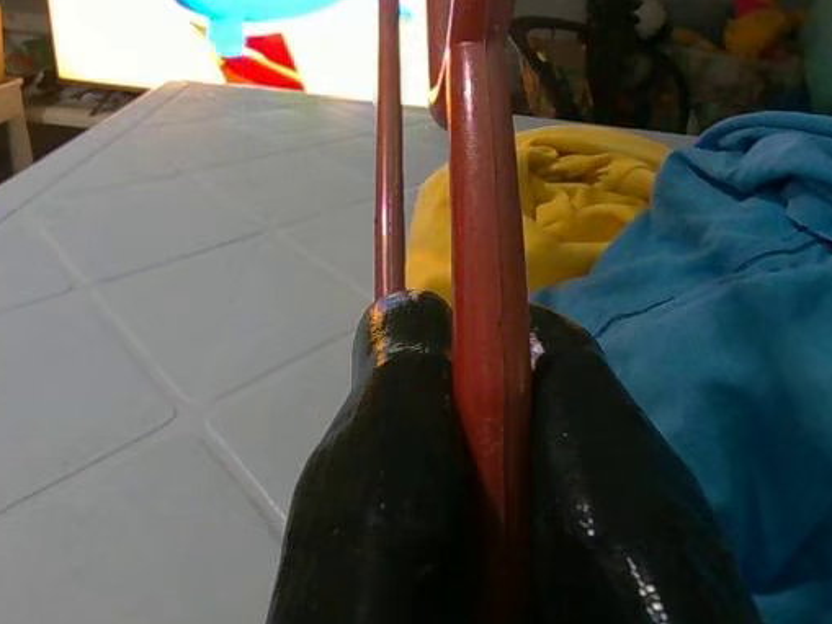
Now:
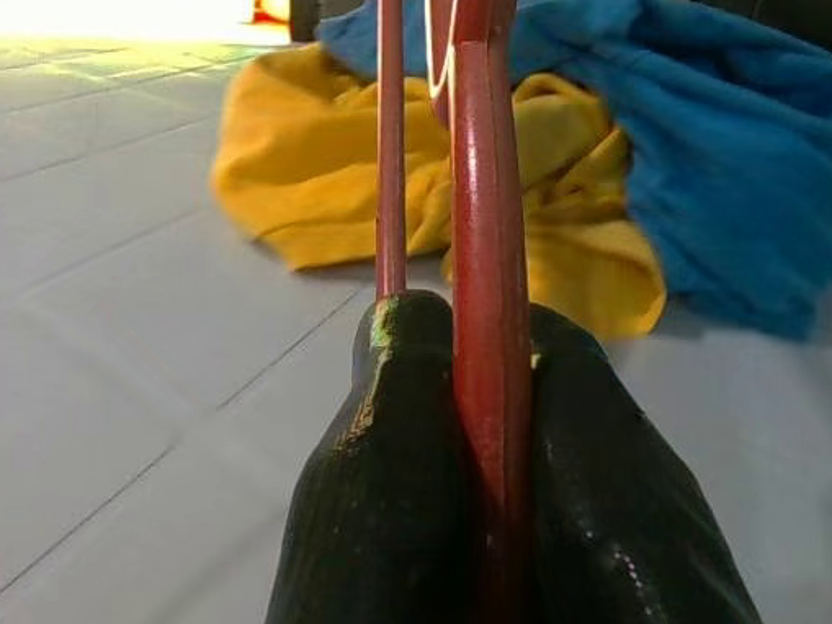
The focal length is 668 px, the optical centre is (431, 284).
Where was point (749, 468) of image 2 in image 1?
out of view
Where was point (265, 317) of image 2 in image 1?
hidden
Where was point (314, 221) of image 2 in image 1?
hidden
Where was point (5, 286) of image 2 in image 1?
[181, 411]
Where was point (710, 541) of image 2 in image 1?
on the gripper
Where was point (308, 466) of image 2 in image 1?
on the gripper
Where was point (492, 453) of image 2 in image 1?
on the gripper
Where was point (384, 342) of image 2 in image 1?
on the gripper
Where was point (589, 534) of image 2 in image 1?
on the gripper
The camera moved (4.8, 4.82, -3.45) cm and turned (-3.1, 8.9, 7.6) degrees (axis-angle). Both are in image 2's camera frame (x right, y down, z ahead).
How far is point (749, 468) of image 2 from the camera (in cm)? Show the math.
In image 1: out of view, so can't triangulate
Depth by eye ≈ 22.1 cm
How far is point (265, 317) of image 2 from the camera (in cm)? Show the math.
In image 1: hidden, so can't triangulate
Depth by eye ≈ 26.6 cm
